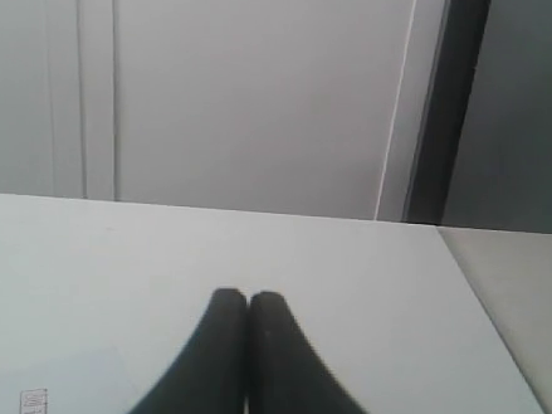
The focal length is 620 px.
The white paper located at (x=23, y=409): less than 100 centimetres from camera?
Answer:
Yes
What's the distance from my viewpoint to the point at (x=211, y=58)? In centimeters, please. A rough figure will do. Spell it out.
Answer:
One hundred eight centimetres
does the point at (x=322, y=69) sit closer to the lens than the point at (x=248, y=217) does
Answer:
No
